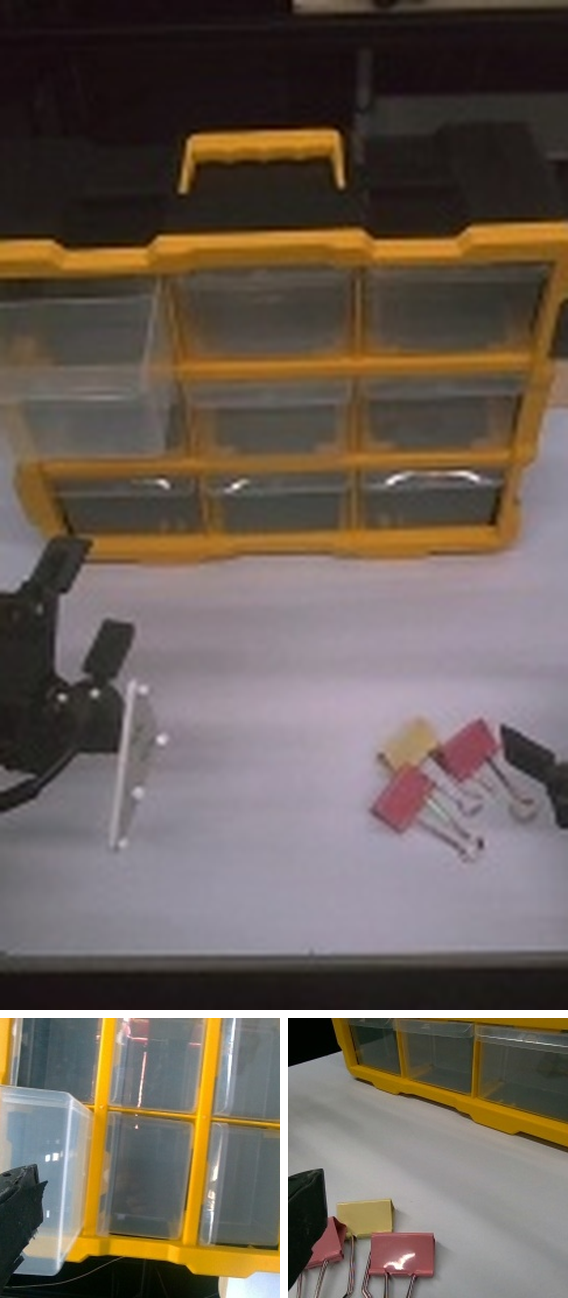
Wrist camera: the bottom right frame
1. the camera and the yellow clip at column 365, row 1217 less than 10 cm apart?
No
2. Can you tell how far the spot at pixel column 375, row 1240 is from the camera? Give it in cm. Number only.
17.0
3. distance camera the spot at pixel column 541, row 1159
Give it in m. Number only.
0.243
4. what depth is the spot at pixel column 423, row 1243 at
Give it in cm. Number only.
16.6
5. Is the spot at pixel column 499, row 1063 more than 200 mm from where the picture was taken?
Yes
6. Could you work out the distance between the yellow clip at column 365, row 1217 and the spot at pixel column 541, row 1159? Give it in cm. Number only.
17.0
